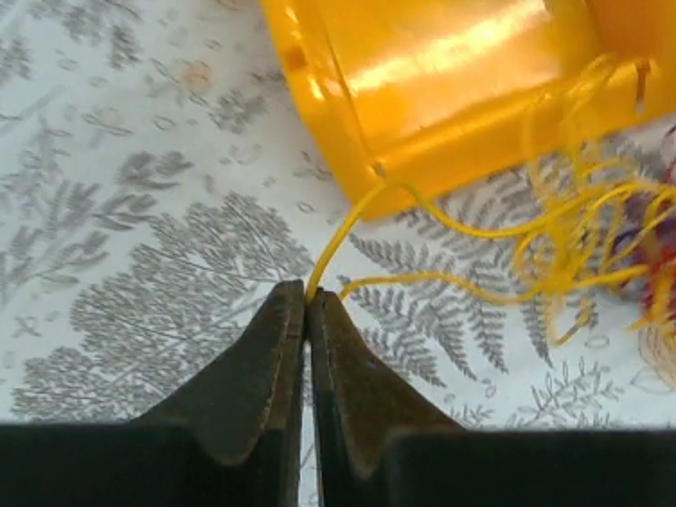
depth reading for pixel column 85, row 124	294 mm
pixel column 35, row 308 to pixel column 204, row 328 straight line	77 mm
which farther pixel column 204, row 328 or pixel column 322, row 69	pixel column 204, row 328
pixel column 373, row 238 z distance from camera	288 mm
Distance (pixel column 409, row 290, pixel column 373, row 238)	26 mm
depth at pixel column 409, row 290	289 mm
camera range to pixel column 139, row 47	288 mm
